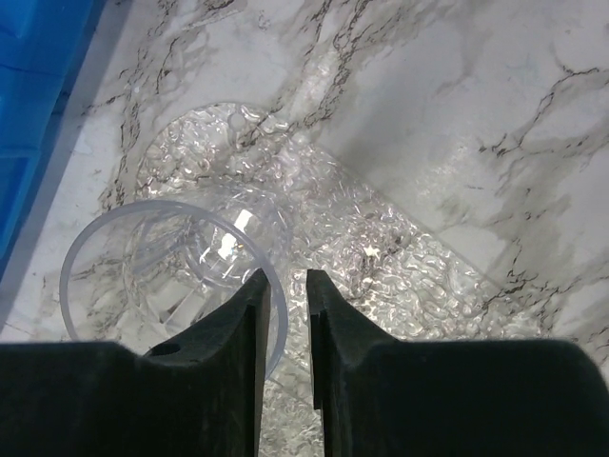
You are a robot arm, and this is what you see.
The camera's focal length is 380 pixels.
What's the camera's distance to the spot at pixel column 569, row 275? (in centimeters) Roughly 21.3 cm.
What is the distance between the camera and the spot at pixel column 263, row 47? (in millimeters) Close to 191 mm.
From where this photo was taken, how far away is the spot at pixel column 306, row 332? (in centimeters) It's about 23.6 cm away.
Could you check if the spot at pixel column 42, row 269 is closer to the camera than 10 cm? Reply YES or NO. NO
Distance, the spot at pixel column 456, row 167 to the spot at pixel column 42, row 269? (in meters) 0.261 m
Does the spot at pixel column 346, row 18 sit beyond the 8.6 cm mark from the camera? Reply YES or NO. YES
